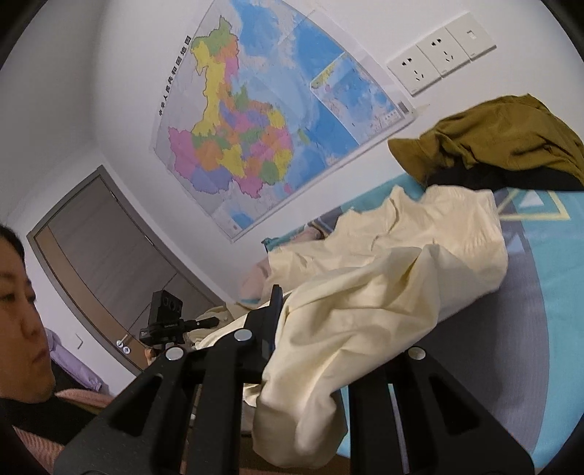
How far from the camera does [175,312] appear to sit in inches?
17.15

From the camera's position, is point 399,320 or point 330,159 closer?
point 399,320

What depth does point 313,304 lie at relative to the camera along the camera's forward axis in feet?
0.260

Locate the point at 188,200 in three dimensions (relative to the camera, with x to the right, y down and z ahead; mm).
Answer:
(-515, -204, 999)

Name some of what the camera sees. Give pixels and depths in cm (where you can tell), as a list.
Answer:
- olive garment [489, 139]
- cream garment [383, 285]: 7.6 cm

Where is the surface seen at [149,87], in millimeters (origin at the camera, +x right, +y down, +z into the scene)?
(-561, -605, 576)

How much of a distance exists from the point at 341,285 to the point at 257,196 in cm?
73.5

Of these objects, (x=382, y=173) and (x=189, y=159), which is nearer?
(x=382, y=173)

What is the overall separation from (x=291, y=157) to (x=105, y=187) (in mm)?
1616

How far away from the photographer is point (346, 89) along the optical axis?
39.5 centimetres

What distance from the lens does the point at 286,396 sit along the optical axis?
0.061 m

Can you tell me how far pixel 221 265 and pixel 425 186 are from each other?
123.9 cm

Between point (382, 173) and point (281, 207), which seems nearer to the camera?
point (382, 173)

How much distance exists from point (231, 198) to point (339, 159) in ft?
1.552

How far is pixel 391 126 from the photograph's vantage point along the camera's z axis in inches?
16.56

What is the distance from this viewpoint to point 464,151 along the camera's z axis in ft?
0.805

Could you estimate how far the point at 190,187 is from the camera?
918 mm

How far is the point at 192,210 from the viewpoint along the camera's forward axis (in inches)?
41.22
